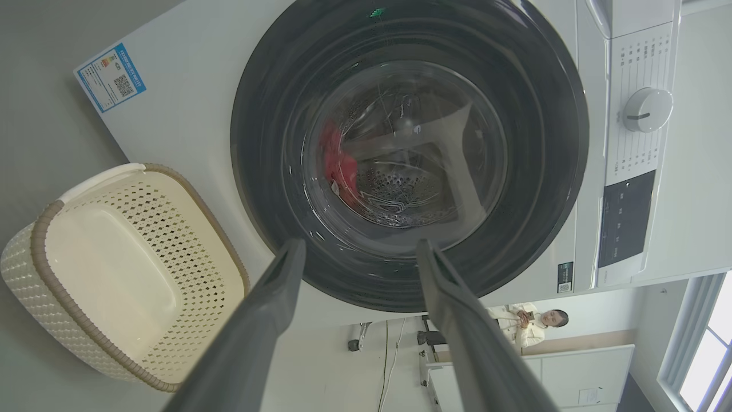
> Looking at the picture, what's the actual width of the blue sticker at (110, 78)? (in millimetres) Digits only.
58
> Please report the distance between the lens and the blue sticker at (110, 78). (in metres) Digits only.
0.344
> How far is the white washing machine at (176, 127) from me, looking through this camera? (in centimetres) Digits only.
37.0
